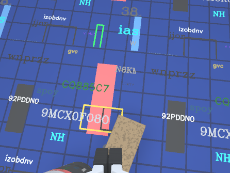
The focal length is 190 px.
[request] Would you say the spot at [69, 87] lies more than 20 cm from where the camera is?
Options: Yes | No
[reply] Yes
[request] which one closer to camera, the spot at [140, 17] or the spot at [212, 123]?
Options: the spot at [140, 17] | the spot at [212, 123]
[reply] the spot at [212, 123]
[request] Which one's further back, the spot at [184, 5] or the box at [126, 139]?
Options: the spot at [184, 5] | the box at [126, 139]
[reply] the spot at [184, 5]
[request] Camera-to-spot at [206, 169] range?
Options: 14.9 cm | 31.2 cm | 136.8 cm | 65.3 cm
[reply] 31.2 cm
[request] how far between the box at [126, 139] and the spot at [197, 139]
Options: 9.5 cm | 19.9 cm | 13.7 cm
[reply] 13.7 cm
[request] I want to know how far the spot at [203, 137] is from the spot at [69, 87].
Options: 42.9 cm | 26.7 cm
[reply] 26.7 cm
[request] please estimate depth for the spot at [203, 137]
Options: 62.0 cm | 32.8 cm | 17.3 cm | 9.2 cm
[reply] 32.8 cm
